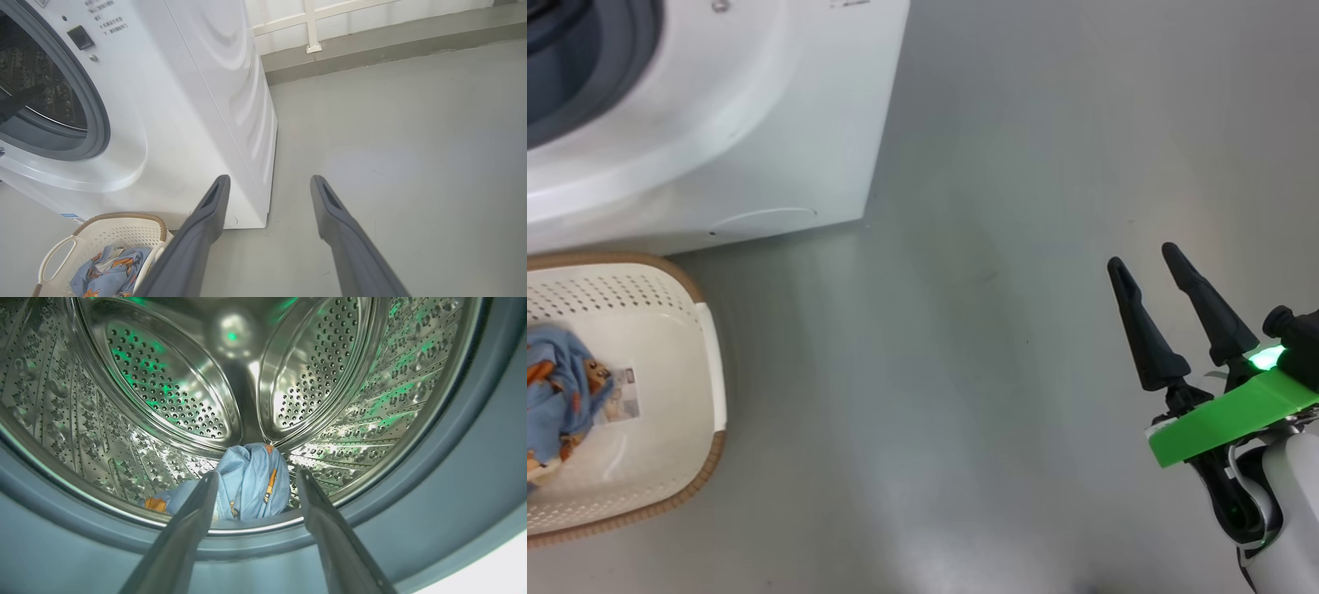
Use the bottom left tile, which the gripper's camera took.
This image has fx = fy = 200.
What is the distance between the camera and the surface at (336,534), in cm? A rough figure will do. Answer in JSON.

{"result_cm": 7}

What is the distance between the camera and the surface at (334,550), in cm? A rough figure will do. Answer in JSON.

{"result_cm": 6}

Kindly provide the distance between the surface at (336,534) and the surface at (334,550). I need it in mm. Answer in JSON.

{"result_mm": 5}

